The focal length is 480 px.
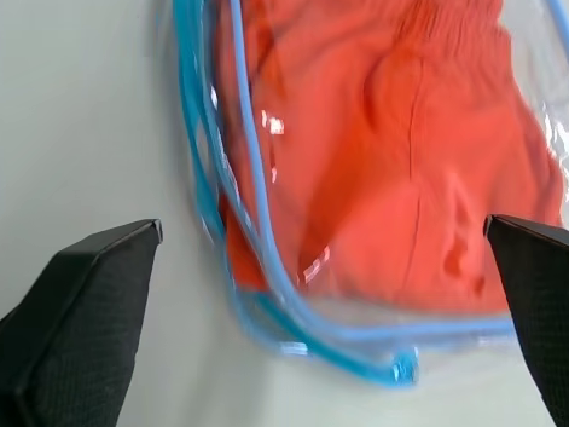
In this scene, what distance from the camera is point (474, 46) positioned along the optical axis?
247 mm

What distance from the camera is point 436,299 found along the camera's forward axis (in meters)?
0.185

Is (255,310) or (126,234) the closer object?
(126,234)

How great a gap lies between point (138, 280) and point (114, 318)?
14mm

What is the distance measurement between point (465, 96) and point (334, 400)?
0.154 meters

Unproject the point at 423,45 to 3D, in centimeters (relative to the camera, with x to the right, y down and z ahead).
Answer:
(7.0, -8.4, 23.3)

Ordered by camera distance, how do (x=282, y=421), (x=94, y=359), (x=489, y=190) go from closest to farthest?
(x=94, y=359), (x=282, y=421), (x=489, y=190)

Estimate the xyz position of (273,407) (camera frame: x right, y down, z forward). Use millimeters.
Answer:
(-4, 65, 163)

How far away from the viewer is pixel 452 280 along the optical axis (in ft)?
0.612

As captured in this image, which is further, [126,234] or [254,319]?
[254,319]

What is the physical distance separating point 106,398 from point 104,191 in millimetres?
110

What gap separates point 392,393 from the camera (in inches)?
6.88

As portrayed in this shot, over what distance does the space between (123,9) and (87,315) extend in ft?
0.583

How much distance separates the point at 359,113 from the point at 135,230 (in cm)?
13.6

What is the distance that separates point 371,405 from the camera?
0.564ft

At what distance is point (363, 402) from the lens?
17.2 centimetres

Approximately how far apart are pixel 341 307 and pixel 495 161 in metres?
0.110

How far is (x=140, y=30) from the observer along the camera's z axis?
0.204m

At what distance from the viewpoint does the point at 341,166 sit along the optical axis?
7.43 inches

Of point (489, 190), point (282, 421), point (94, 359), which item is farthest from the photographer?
point (489, 190)

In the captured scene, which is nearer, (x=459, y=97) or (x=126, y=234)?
(x=126, y=234)

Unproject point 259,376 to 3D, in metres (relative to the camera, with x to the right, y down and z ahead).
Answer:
(-0.008, 0.055, 0.165)

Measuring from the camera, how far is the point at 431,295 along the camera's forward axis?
0.184m
